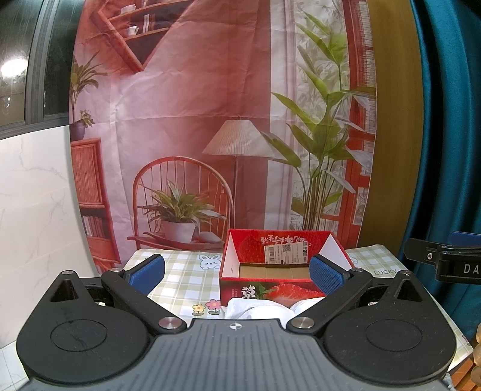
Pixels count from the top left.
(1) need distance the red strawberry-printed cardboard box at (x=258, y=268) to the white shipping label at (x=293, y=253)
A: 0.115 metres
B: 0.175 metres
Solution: A
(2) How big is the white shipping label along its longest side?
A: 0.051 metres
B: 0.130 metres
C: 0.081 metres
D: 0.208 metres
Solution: B
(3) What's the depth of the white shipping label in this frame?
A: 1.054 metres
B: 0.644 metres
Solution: B
